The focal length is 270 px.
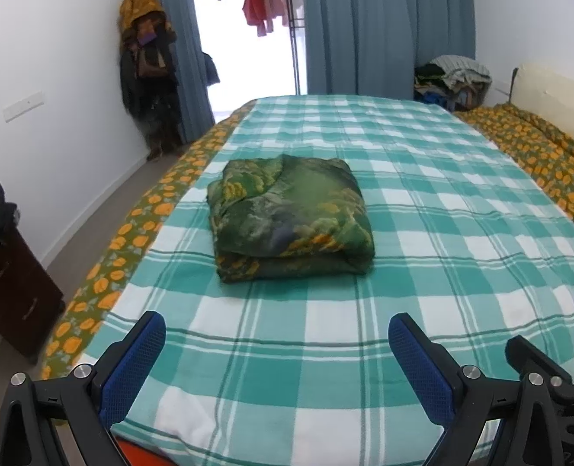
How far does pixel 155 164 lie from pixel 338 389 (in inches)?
103.76

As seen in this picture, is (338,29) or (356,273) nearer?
(356,273)

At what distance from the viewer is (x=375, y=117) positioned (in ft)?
3.541

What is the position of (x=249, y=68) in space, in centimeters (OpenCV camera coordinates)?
(-40.1, -188.5, 261.5)

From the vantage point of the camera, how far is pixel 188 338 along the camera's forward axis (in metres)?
0.320

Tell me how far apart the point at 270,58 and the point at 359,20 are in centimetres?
113.1

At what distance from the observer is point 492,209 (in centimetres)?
51.2

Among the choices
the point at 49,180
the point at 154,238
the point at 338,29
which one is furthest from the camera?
the point at 338,29

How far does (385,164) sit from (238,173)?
0.429m

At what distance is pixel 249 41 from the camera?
2.404 meters

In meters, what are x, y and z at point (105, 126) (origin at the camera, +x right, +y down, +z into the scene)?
(-1.440, -0.870, 1.658)

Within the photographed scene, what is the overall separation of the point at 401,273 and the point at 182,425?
37.0 centimetres

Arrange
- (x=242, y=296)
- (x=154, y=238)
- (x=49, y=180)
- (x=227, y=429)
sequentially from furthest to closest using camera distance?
1. (x=49, y=180)
2. (x=154, y=238)
3. (x=242, y=296)
4. (x=227, y=429)

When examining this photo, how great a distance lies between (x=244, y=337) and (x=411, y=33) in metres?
2.568

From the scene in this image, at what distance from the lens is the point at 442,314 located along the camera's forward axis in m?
0.320

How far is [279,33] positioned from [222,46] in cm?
64.5

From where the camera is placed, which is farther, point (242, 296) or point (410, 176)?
point (410, 176)

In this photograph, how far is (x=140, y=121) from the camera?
6.845 feet

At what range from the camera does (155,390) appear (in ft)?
0.843

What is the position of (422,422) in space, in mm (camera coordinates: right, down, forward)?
(155, 209, 213)

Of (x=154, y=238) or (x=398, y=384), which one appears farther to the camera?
(x=154, y=238)

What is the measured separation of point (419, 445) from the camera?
19.3cm

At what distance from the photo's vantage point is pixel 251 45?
7.992 feet
